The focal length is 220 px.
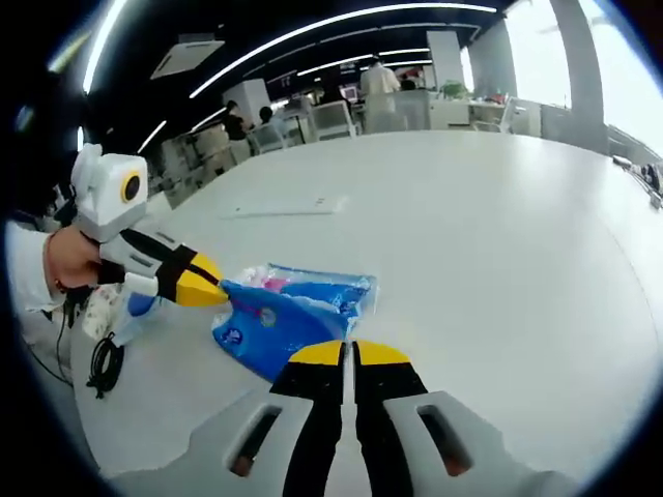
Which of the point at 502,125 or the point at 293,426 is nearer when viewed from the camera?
the point at 293,426

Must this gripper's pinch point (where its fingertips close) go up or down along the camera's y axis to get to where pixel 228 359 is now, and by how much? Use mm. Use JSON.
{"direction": "down", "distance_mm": 48}

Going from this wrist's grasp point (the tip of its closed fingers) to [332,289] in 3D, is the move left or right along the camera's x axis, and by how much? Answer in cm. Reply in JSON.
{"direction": "left", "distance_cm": 2.1}

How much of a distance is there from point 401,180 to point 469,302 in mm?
261

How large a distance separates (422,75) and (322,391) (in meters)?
6.199

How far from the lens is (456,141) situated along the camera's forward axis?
530 mm

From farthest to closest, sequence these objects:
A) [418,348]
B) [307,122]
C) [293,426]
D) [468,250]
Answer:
[307,122], [468,250], [418,348], [293,426]

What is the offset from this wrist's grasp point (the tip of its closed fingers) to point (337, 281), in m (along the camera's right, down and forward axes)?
(-0.017, -0.022, 0.057)

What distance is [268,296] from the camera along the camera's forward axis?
0.166 meters

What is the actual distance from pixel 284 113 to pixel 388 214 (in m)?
3.373

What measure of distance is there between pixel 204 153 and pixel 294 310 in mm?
5538

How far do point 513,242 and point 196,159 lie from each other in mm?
5693

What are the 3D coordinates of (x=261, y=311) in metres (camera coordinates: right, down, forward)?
(-0.069, 0.059, 0.169)

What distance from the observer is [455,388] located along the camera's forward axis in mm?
103

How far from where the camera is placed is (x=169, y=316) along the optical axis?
20.6cm

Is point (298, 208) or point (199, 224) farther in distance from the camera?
point (199, 224)

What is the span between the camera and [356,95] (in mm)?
2683

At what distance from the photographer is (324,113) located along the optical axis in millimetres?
2165

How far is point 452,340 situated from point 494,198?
0.773 feet

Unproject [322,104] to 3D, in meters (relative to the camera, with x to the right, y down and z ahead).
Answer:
(-0.250, -1.622, 2.208)

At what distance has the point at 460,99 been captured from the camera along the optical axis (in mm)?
2335

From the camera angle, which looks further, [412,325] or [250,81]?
[250,81]

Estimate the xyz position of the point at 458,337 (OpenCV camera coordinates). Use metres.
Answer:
(0.083, 0.069, 0.133)

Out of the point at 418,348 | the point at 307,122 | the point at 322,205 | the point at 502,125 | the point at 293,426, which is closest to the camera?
the point at 293,426

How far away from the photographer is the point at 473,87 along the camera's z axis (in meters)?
3.660

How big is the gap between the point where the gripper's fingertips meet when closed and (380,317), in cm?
4.1

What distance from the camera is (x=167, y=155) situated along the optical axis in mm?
3491
